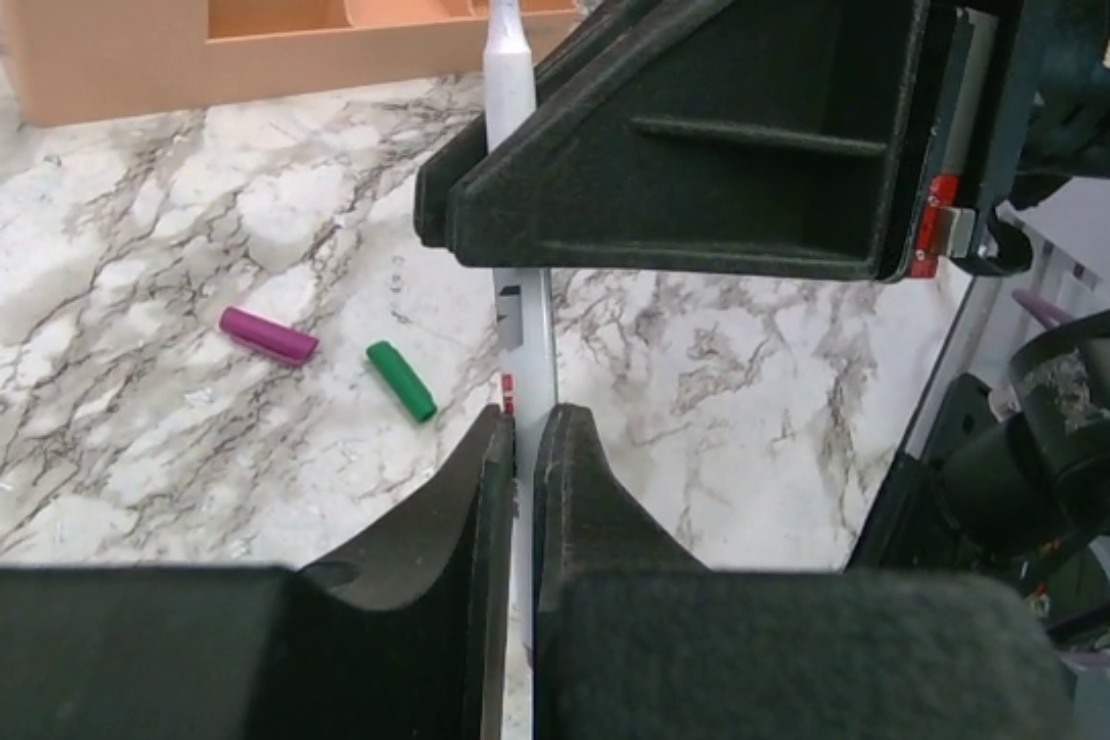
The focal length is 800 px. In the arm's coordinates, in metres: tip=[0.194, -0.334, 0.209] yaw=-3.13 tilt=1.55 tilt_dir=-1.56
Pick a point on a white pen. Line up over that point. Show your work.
White pen: pixel (507, 60)
Going straight down, the gripper lands at: (532, 425)
Offset right in the image ≈ -0.021 m
Offset up in the image ≈ 0.032 m
Image right, in the arm's axes = (cos(yaw), sin(yaw)) = (cos(-3.13), sin(-3.13)) = (-1.000, -0.012)
Image up, in the arm's axes = (-sin(yaw), cos(yaw)) = (0.012, -1.000)
Move = offset right × image right + offset up × image up = -0.021 × (-1.000, -0.012) + 0.032 × (0.012, -1.000) = (0.021, -0.032) m
New position = tip + move = (0.194, -0.334) + (0.021, -0.032) = (0.215, -0.366) m
Length of the move = √(0.021² + (-0.032)²) = 0.038 m
Lined up before moving (within 0.02 m)? 0.038 ≥ 0.02, so no
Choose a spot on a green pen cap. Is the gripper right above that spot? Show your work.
Green pen cap: pixel (399, 377)
Going straight down, the gripper lands at: (532, 425)
Offset right in the image ≈ -0.006 m
Offset up in the image ≈ 0.130 m
Image right, in the arm's axes = (cos(yaw), sin(yaw)) = (cos(-3.13), sin(-3.13)) = (-1.000, -0.012)
Image up, in the arm's axes = (-sin(yaw), cos(yaw)) = (0.012, -1.000)
Move = offset right × image right + offset up × image up = -0.006 × (-1.000, -0.012) + 0.130 × (0.012, -1.000) = (0.008, -0.130) m
New position = tip + move = (0.194, -0.334) + (0.008, -0.130) = (0.202, -0.464) m
Length of the move = √(0.008² + (-0.130)²) = 0.130 m
Lined up (within 0.02 m)? 0.130 ≥ 0.02, so no
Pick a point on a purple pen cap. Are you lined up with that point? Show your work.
Purple pen cap: pixel (268, 332)
Going straight down, the gripper lands at: (532, 425)
Offset right in the image ≈ -0.066 m
Offset up in the image ≈ 0.139 m
Image right, in the arm's axes = (cos(yaw), sin(yaw)) = (cos(-3.13), sin(-3.13)) = (-1.000, -0.012)
Image up, in the arm's axes = (-sin(yaw), cos(yaw)) = (0.012, -1.000)
Move = offset right × image right + offset up × image up = -0.066 × (-1.000, -0.012) + 0.139 × (0.012, -1.000) = (0.068, -0.138) m
New position = tip + move = (0.194, -0.334) + (0.068, -0.138) = (0.262, -0.472) m
Length of the move = √(0.068² + (-0.138)²) = 0.154 m
Lined up (within 0.02 m)? 0.154 ≥ 0.02, so no
